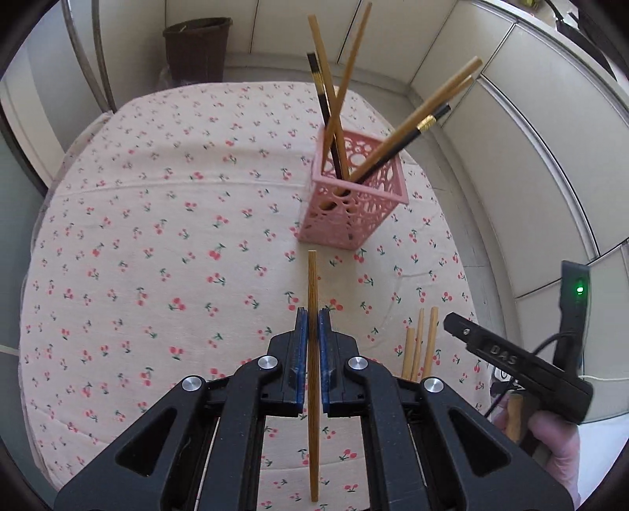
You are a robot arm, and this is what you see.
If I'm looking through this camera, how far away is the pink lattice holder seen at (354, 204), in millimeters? 189 mm
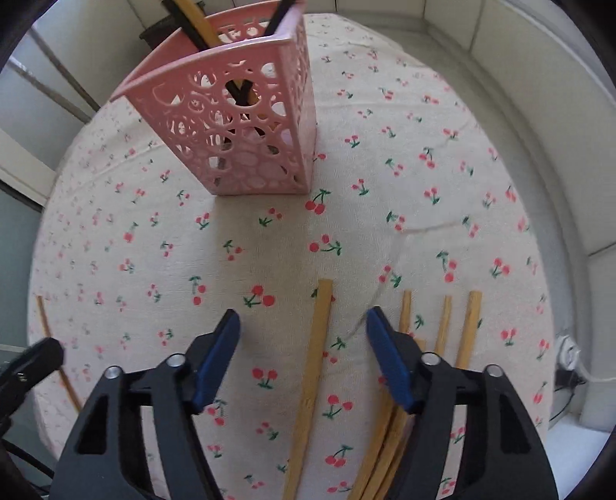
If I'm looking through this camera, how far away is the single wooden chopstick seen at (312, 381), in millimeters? 111 mm
